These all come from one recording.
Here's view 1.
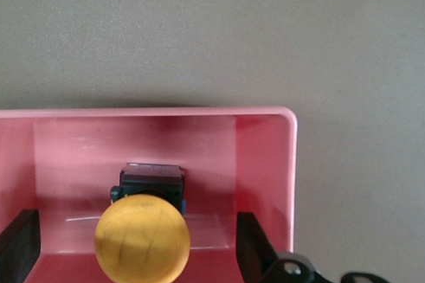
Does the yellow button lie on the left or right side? left
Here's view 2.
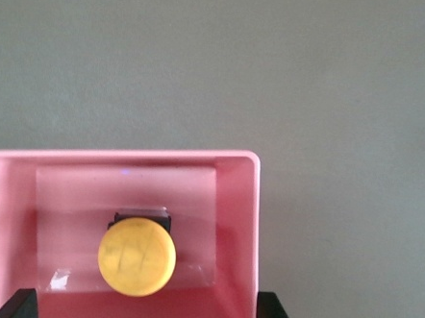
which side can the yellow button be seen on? left
